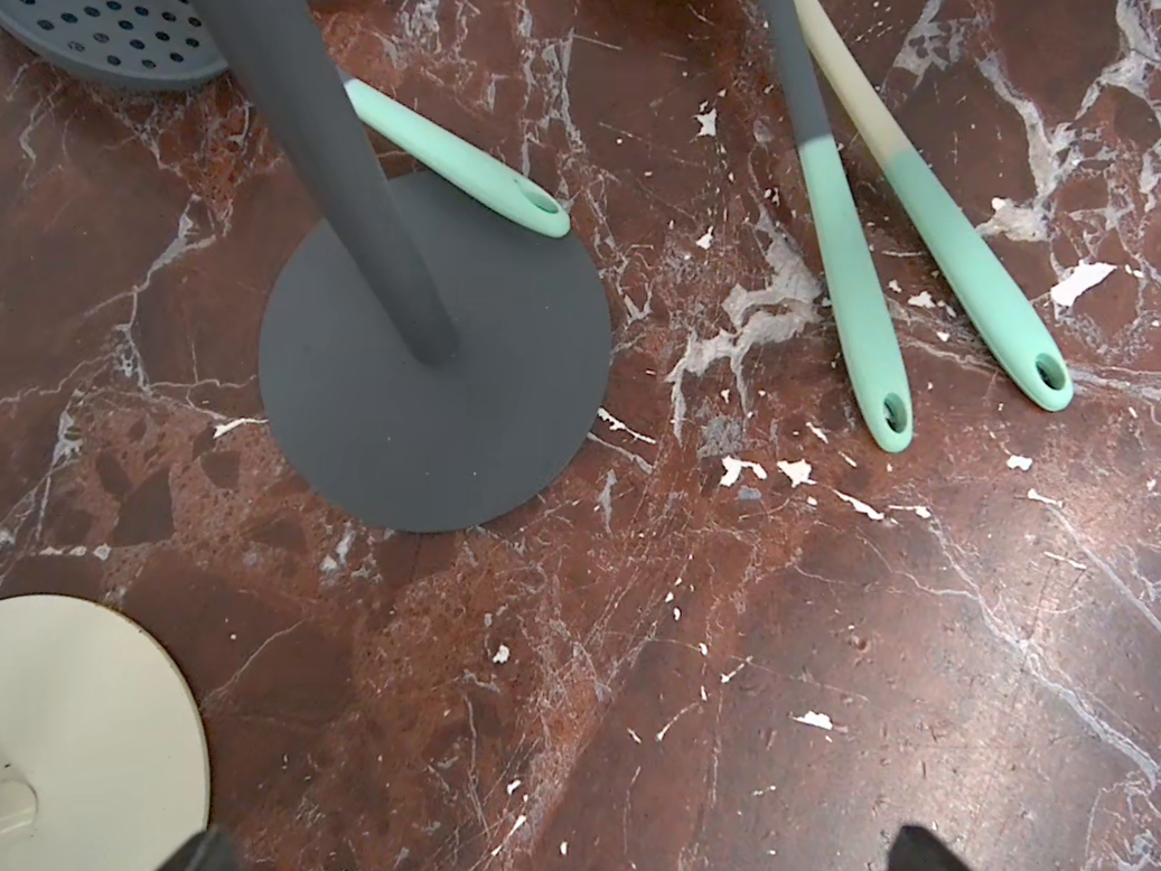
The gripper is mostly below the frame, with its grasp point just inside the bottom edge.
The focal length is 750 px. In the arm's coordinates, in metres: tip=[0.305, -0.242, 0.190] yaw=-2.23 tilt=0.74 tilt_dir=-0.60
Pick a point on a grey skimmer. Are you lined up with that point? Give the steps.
Grey skimmer: pixel (103, 9)
Going straight down, the gripper lands at: (598, 735)
Error right in the image ≈ -0.185 m
Error up in the image ≈ 0.252 m
Image right, in the arm's axes = (cos(yaw), sin(yaw)) = (cos(-2.23), sin(-2.23)) = (-0.612, -0.790)
Image up, in the arm's axes = (-sin(yaw), cos(yaw)) = (0.790, -0.612)
Move = error right · image right + error up · image up = -0.185 · (-0.612, -0.790) + 0.252 · (0.790, -0.612) = (0.312, -0.008) m
New position = tip + move = (0.305, -0.242) + (0.312, -0.008) = (0.617, -0.250) m
Distance to move = √(0.312² + (-0.008)²) = 0.312 m
Lined up (within 0.02 m)? 0.312 ≥ 0.02, so no
